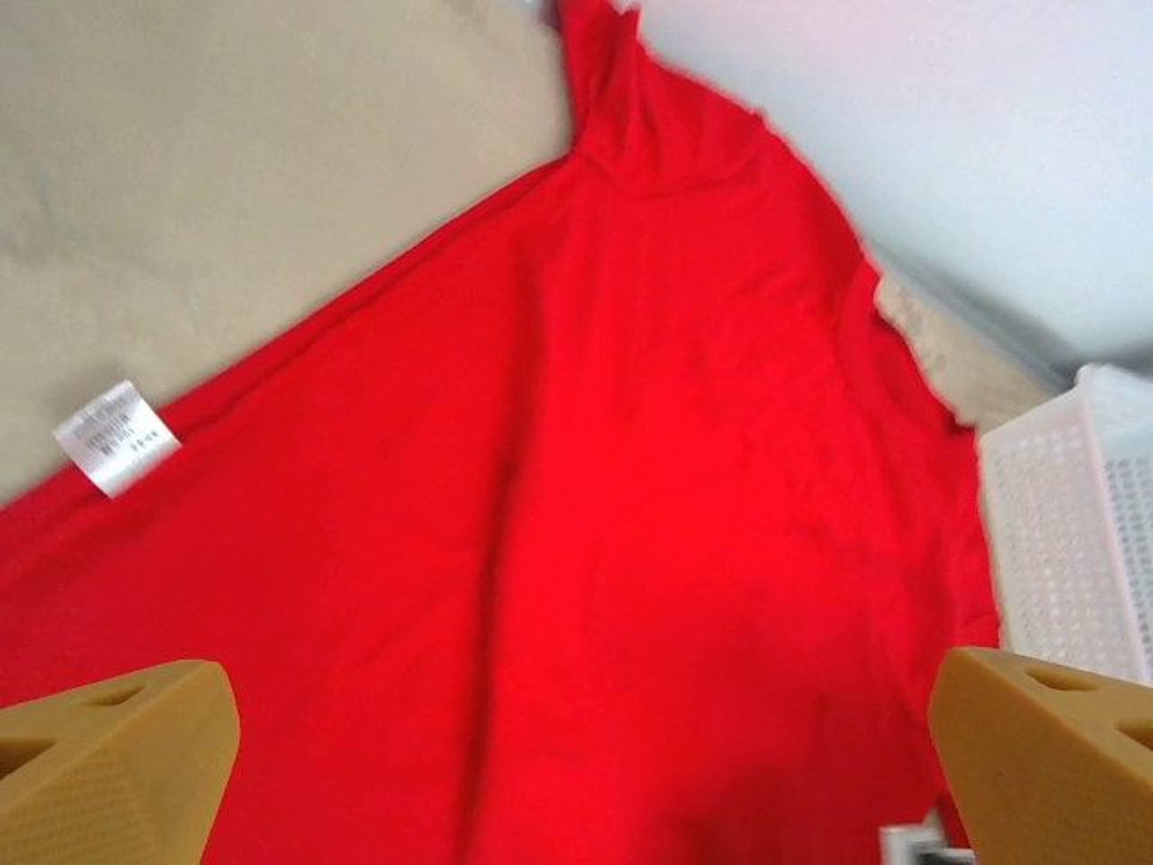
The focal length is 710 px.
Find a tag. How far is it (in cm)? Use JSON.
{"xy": [116, 437], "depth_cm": 25.4}
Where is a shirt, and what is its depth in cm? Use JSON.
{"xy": [651, 469], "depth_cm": 39.5}
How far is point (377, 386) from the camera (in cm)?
31.6
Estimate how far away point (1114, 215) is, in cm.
64.4
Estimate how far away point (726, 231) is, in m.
0.483
